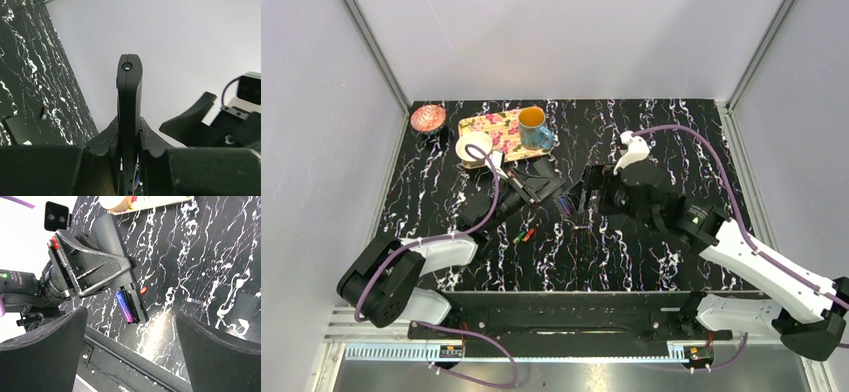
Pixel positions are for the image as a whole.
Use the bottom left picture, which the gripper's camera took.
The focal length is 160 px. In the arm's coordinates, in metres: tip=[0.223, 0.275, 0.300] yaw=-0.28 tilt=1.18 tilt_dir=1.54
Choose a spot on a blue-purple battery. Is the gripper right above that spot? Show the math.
Blue-purple battery: at (124, 306)
Going straight down, the gripper lands at: (191, 327)
Gap right in the image: about -0.038 m
Gap up in the image: about 0.019 m
Image right, in the arm's axes = (cos(yaw), sin(yaw)) = (cos(-0.28), sin(-0.28)) = (0.961, -0.276)
Image up, in the arm's axes = (-sin(yaw), cos(yaw)) = (0.276, 0.961)
Move = gap right * image right + gap up * image up = -0.038 * (0.961, -0.276) + 0.019 * (0.276, 0.961) = (-0.031, 0.029) m
Target = tip + move = (0.223, 0.275) + (-0.031, 0.029) = (0.192, 0.304) m
Length of the move = sqrt((-0.031)^2 + 0.029^2) = 0.042 m
Lined up (within 0.02 m)? 0.042 >= 0.02, so no
